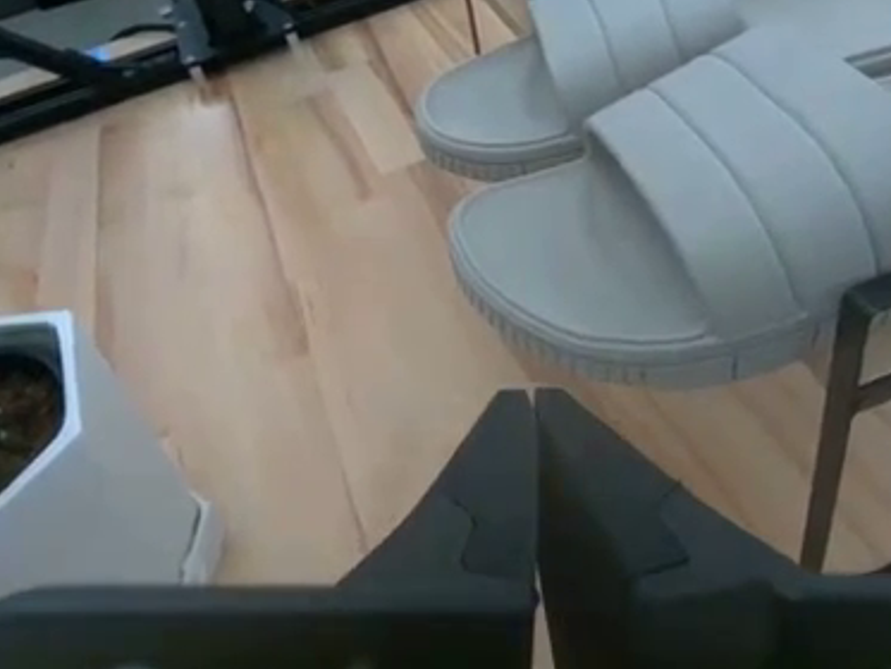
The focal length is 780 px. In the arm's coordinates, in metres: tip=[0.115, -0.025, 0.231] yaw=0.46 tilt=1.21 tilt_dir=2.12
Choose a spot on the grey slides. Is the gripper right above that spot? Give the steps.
Grey slides: at (756, 134)
Spot straight below the gripper: below the image
Error right in the image ≈ 0.064 m
Error up in the image ≈ 0.120 m
Image right, in the arm's axes = (cos(yaw), sin(yaw)) = (cos(0.46), sin(0.46)) = (0.896, 0.444)
Image up, in the arm's axes = (-sin(yaw), cos(yaw)) = (-0.444, 0.896)
Move = error right × image right + error up × image up = 0.064 × (0.896, 0.444) + 0.120 × (-0.444, 0.896) = (0.004, 0.136) m
Goal = tip + move = (0.115, -0.025) + (0.004, 0.136) = (0.119, 0.111) m
Distance to move = √(0.004² + 0.136²) = 0.136 m
Lined up (within 0.02 m)? 0.136 ≥ 0.02, so no
